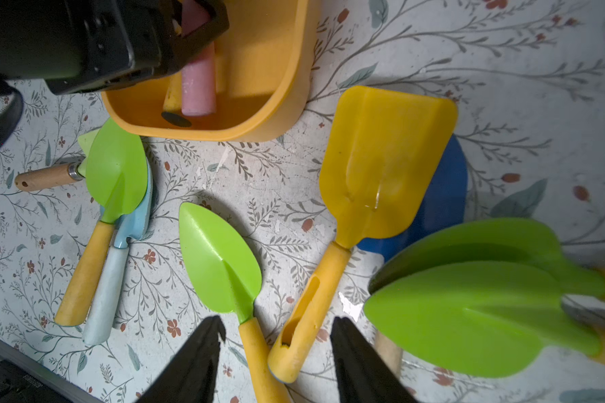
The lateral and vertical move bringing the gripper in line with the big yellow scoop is 7cm to the right and 6cm up.
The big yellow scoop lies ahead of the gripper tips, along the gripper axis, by 9cm.
